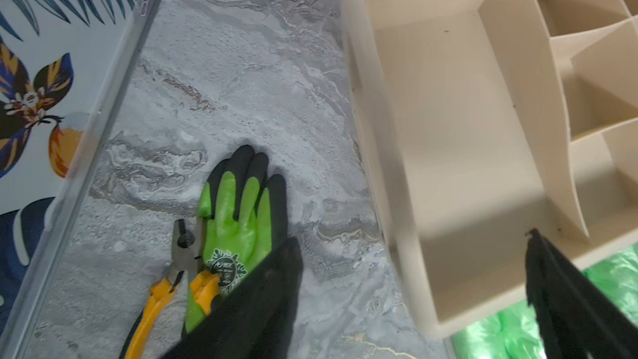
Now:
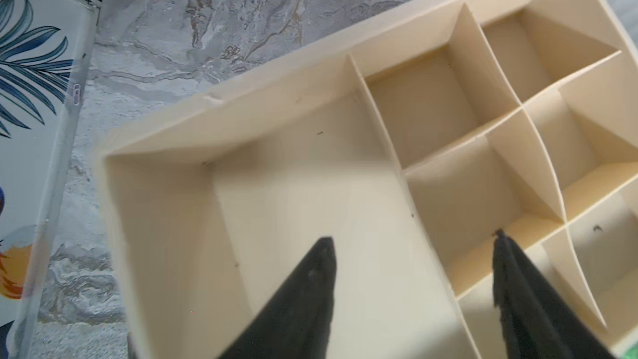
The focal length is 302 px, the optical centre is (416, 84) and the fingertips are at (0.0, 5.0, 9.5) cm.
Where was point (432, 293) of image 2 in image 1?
[524, 165]
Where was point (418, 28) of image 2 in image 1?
out of view
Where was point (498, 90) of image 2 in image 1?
[607, 12]
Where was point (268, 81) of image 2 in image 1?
out of view
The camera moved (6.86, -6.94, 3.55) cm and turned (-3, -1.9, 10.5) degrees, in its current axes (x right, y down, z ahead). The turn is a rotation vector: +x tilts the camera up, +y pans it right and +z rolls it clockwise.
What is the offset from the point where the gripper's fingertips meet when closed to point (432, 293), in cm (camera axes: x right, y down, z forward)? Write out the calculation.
Match in image 1: (524, 165)
Lens distortion: small
Without the rotation = (524, 165) rotated by (3, 1.9, -10.5) degrees = (546, 127)
Disparity in y = 127 - 293 = -166 px
Pixels from centre = 127 - 84 = 43 px
Depth = (focal length * move down - pixels from centre * move ahead) / disparity = (302 * (-6.94) - 43 * 3.55) / (-166) = (-2095.88 - 152.65) / (-166) = -2248.53 / (-166) = 13.5 cm
Right of the camera ~ 0.7 cm
Down from the camera ~ 8.7 cm
Offset = (right, down, depth) - fingertips = (0.7, 8.7, 13.5) - (0.0, 5.0, 9.5) = (0.7, 3.7, 4.0) cm
Between the fingers? no
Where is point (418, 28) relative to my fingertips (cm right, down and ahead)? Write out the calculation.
Match in image 1: out of view, so can't triangulate
Depth ~ 12.9 cm
Right of the camera = (x - centre x) * depth / focal length = (418 - 416) * 12.9 / 302 = 0.1 cm
Down from the camera = (y - centre y) * depth / focal length = (28 - 84) * 12.9 / 302 = -2.4 cm
Offset = (right, down, depth) - fingertips = (0.1, -2.4, 12.9) - (0.0, 5.0, 9.5) = (0.1, -7.4, 3.4) cm
Between the fingers? no
